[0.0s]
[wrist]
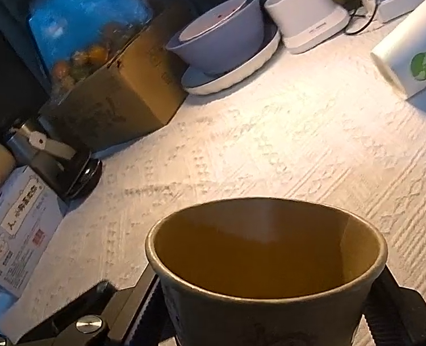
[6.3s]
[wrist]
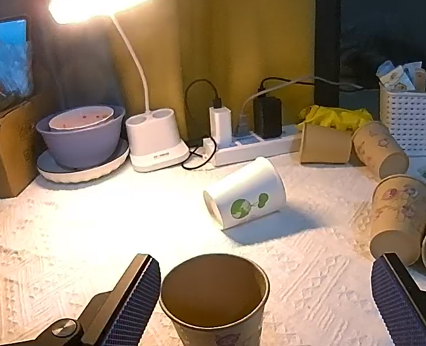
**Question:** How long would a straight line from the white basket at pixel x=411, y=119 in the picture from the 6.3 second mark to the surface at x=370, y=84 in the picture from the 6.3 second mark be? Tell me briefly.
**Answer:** About 14.2 centimetres.

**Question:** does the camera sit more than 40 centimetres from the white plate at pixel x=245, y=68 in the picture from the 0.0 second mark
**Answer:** Yes

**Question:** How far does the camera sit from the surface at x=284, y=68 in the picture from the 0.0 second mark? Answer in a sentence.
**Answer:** It's 46.0 centimetres away.

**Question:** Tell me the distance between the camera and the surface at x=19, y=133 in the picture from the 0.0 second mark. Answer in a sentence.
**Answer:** Its depth is about 51.5 centimetres.

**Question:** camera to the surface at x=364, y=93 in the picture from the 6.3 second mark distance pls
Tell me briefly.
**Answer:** 63.4 centimetres.

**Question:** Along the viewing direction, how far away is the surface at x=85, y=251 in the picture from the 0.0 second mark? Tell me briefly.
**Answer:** Close to 42.6 centimetres.

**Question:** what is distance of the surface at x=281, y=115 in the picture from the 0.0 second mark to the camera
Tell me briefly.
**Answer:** Roughly 37.7 centimetres from the viewpoint.

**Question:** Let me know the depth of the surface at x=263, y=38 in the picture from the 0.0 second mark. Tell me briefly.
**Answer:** Roughly 51.2 centimetres.

